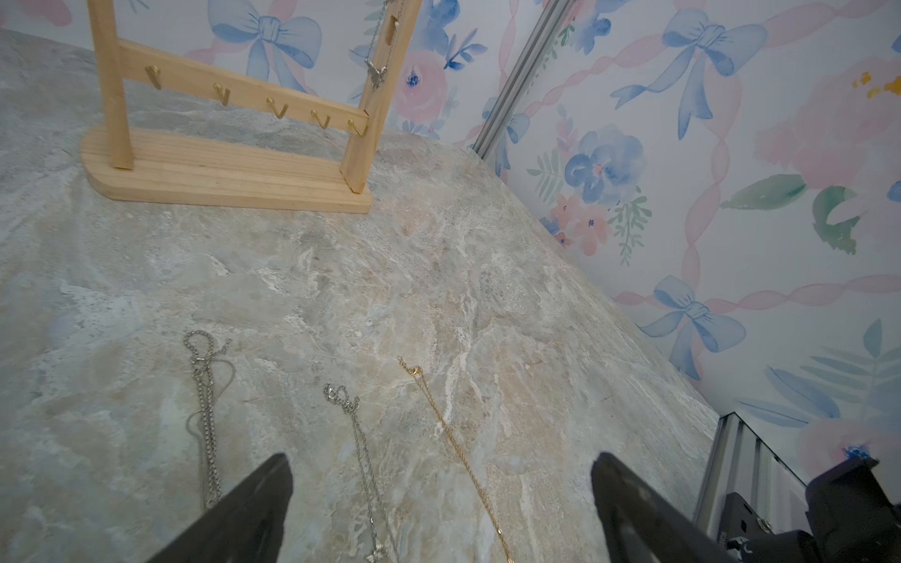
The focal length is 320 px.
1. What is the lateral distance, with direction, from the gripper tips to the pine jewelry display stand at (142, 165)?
Around 10.1 inches left.
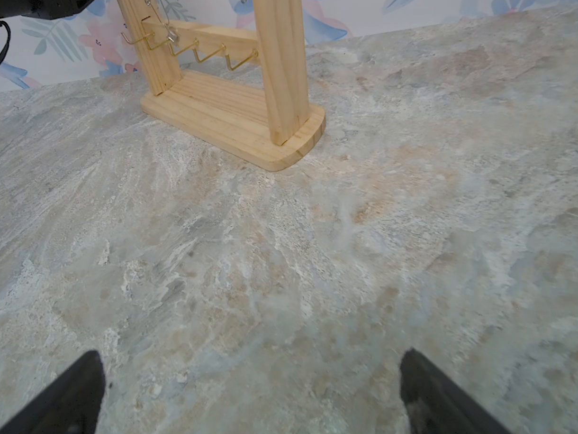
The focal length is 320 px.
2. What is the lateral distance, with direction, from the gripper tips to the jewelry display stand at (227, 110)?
Around 1.4 inches left.
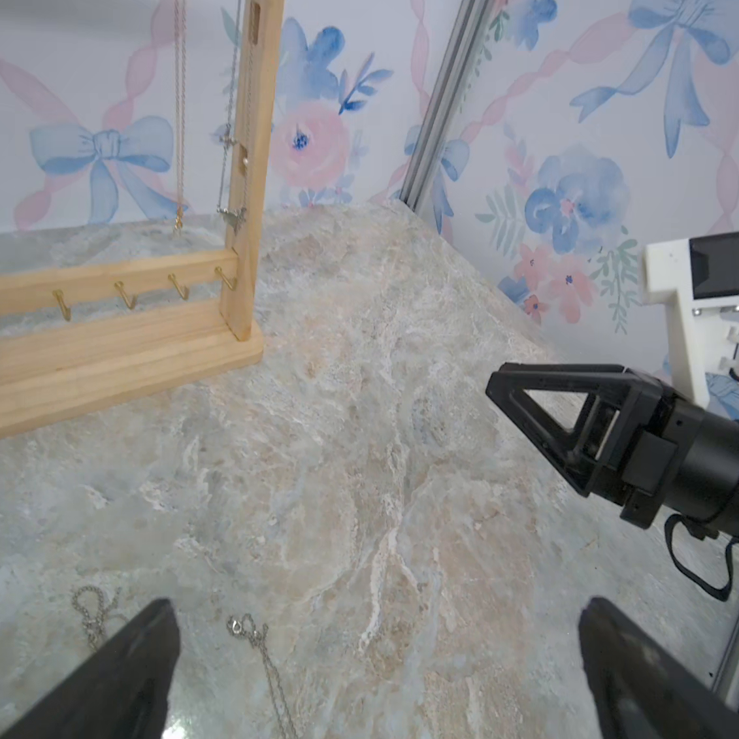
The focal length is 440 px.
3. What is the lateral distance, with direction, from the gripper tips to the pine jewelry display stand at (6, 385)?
Around 11.4 inches left.
